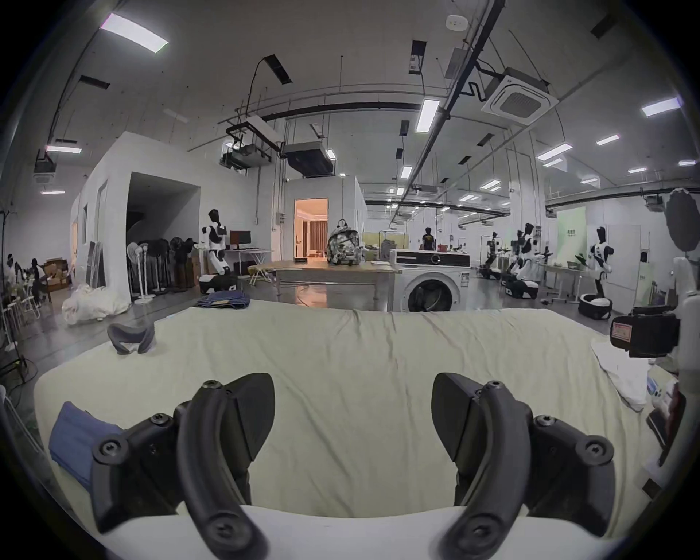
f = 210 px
how much further is point column 335, row 206 than point column 458, row 256 from the cam
1. 16.0 feet 2. 8.5 feet

1

How much distance separates the camera from point column 244, row 249?
1. 3.7 feet 2. 10.1 feet 3. 6.1 feet 4. 16.7 feet

4

Give me the range from the camera to point column 498, row 353.
1. 2.8 feet 2. 1.7 feet 3. 4.6 feet

2

Along the viewing direction, how far away is point column 315, row 110?
1. 22.6 feet 2. 10.6 feet 3. 103.3 feet 4. 48.3 feet

2

How far from the camera would you say point column 269, row 236 is?
1. 85.9 feet 2. 9.0 feet 3. 40.5 feet 4. 19.1 feet

4

